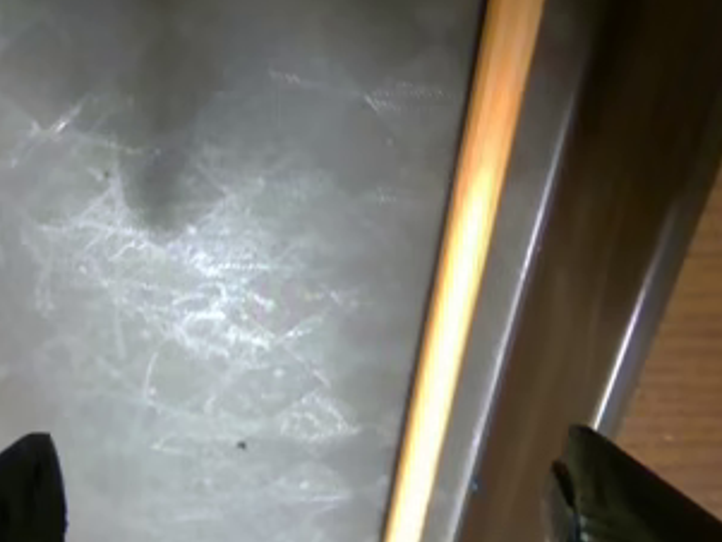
[INFO] real distance the spot at x=675, y=300 to the spot at x=420, y=190 (mm): 51
[INFO] which nearer the spot at x=200, y=428 or the spot at x=459, y=190: spot at x=459, y=190
[INFO] the spot at x=420, y=190 camera depth (mm): 119
[INFO] the spot at x=265, y=416 distance to camera (mm): 141
[INFO] the spot at x=389, y=255 observed depth (mm): 124
[INFO] the spot at x=675, y=300 z-depth (mm): 138
[INFO] true distance the spot at x=389, y=255 to the spot at x=459, y=190 (mm): 15
[INFO] the spot at x=596, y=13 camera depth (mm): 106
